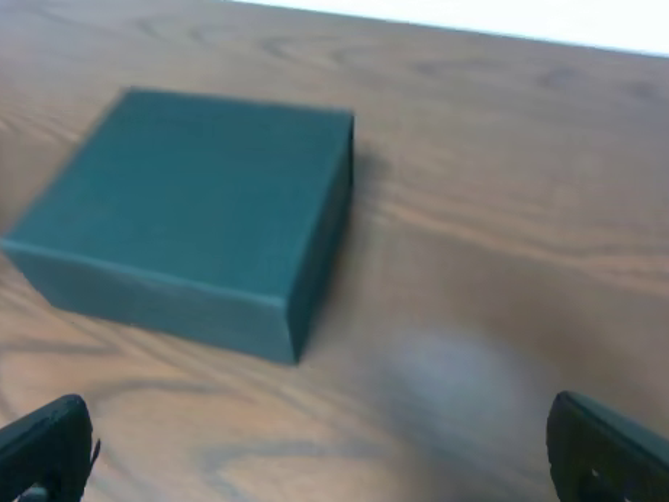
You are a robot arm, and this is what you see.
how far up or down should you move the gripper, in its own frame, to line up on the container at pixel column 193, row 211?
2.9cm down

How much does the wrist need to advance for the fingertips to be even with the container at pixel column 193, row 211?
22.3cm

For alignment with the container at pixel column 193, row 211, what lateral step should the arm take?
7.9cm left

